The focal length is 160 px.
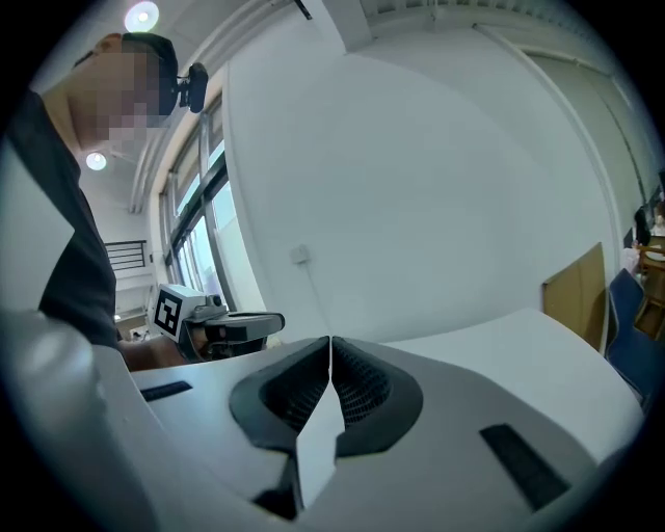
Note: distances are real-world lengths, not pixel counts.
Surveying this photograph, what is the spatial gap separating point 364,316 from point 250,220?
0.89 m

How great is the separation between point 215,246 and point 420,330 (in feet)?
7.02

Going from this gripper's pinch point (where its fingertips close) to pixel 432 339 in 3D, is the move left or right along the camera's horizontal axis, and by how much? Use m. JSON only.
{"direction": "right", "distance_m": 0.373}

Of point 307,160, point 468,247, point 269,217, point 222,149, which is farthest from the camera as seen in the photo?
point 222,149

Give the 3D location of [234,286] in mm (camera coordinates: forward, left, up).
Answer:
(1647, 1152, -259)

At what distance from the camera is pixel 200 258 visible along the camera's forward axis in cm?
187.3

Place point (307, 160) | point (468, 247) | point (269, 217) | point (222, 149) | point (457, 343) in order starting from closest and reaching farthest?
1. point (457, 343)
2. point (468, 247)
3. point (307, 160)
4. point (269, 217)
5. point (222, 149)

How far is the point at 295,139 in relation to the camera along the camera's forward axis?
0.75 meters

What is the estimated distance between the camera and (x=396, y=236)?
0.63m

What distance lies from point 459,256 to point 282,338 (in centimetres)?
107.1

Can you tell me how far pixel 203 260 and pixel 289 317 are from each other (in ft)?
6.08

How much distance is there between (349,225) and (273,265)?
50.5cm

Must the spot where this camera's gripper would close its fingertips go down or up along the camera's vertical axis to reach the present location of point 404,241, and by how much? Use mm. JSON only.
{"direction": "up", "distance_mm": 147}

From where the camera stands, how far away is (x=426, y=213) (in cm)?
57.5

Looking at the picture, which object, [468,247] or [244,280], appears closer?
[468,247]

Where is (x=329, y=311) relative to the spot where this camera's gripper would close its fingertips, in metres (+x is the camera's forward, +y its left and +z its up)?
(0.689, 0.011, -0.192)

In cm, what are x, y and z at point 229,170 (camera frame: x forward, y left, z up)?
(96.9, 79.6, 71.2)

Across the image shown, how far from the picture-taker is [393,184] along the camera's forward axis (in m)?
0.61

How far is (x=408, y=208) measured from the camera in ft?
1.97

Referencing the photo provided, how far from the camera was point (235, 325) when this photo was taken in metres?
0.18

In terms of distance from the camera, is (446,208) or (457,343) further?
(446,208)

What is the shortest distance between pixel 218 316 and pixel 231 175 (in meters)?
1.21

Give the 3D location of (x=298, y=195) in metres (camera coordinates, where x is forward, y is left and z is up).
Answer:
(0.784, 0.183, 0.361)

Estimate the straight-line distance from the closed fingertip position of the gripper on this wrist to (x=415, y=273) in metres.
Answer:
0.62

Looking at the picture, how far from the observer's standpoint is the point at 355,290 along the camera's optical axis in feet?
2.39

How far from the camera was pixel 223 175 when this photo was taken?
146.1 cm

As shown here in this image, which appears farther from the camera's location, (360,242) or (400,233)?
(360,242)
